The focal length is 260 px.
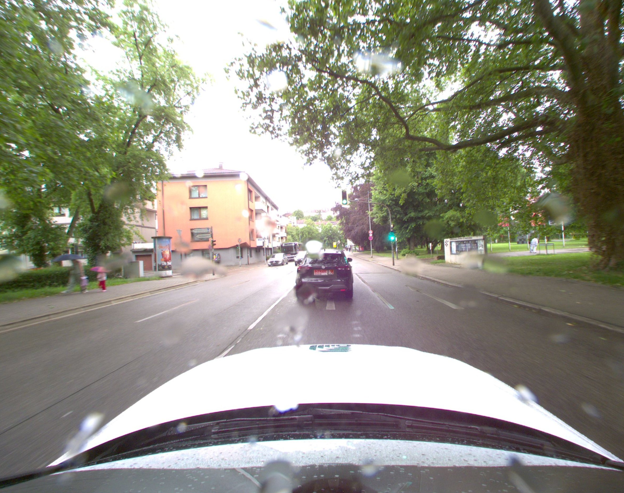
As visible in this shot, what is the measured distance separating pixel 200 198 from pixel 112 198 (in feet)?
54.5

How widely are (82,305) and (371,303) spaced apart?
368 inches

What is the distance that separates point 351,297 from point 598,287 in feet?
22.7

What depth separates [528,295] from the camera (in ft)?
22.4

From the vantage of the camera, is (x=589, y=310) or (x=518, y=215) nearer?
(x=589, y=310)

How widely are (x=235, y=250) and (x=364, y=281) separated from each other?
25.4 meters

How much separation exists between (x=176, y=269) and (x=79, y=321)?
29060 mm

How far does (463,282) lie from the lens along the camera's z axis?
32.1 feet

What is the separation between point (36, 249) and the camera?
1808 cm

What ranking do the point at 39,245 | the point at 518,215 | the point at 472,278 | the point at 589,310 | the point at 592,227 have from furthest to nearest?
1. the point at 39,245
2. the point at 518,215
3. the point at 472,278
4. the point at 592,227
5. the point at 589,310

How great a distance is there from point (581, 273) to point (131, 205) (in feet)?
68.4

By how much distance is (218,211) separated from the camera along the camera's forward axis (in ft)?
111

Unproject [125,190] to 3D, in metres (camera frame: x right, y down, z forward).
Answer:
(-11.29, -3.37, 16.30)

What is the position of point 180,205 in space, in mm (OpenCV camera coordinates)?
(-16774, -5252, 33935)

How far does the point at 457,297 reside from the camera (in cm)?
774

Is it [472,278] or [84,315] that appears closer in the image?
[84,315]

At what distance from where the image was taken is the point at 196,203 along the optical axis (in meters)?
33.9

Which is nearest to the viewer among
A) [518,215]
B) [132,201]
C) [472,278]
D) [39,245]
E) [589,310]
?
[589,310]

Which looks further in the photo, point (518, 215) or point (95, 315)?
point (518, 215)

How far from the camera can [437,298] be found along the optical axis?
25.2ft

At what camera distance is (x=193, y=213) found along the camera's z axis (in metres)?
34.5

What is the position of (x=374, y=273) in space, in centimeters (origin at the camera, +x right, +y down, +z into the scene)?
(398, 169, 1581)

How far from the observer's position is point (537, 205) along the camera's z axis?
51.8ft
